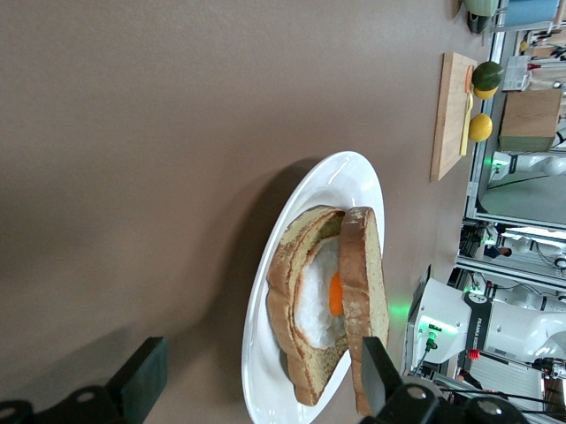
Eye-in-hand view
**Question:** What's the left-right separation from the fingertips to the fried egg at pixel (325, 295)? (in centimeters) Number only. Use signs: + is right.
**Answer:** 4.0

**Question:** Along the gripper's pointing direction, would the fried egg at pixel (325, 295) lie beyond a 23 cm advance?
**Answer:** No.

